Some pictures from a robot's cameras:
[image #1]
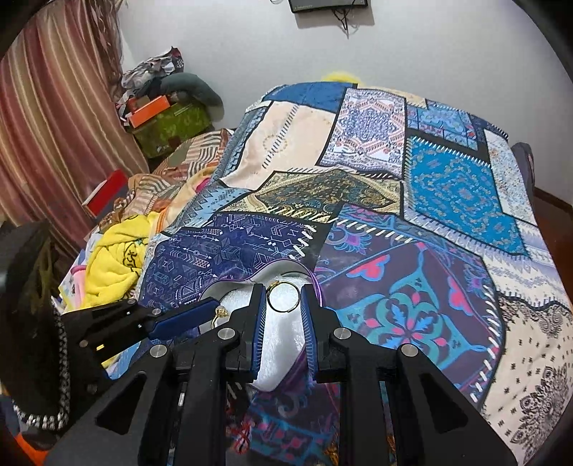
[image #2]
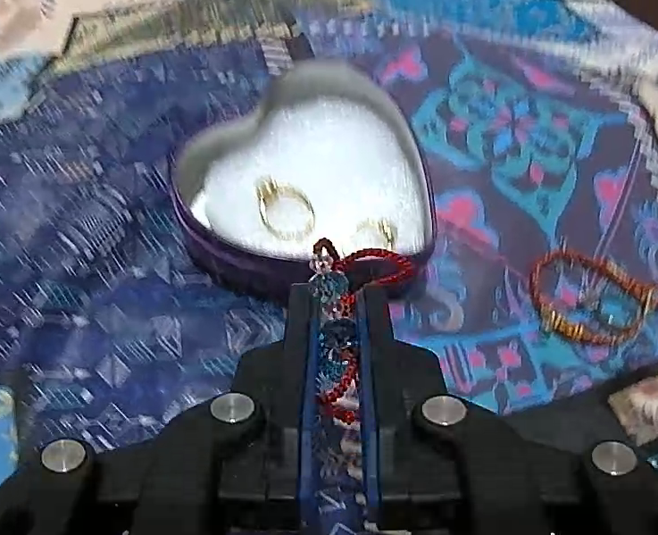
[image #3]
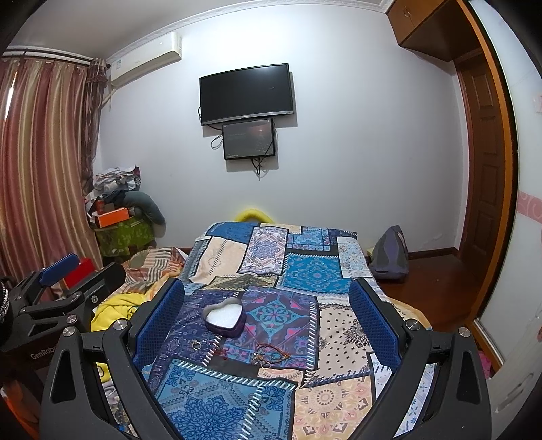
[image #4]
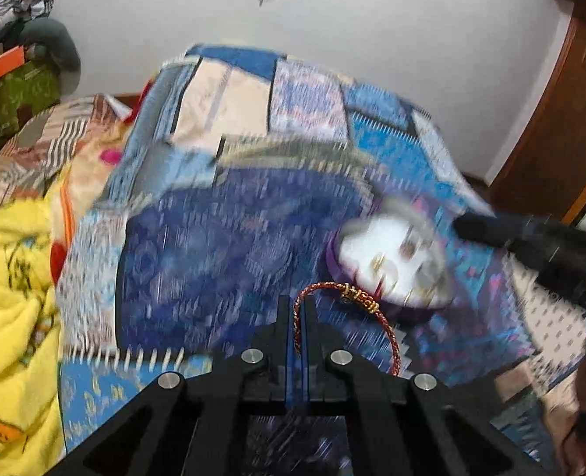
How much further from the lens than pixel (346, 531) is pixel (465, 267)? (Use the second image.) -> Roughly 0.068 m farther from the camera.
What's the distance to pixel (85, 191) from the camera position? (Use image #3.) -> It's 1.579 m away.
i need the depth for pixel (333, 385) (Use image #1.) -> I'd estimate 0.135 m.
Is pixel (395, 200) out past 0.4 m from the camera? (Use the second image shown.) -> no
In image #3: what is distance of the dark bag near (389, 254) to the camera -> Estimated at 1.390 m.
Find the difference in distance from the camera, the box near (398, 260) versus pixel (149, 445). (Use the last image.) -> Just about 0.147 m.
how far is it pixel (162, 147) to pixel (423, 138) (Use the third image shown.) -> Estimated: 2.308 m.
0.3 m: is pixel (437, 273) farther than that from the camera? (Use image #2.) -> no
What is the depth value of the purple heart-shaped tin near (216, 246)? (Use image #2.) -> Somewhere near 0.191 m.
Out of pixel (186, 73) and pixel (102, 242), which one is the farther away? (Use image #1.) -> Pixel (186, 73) is farther.
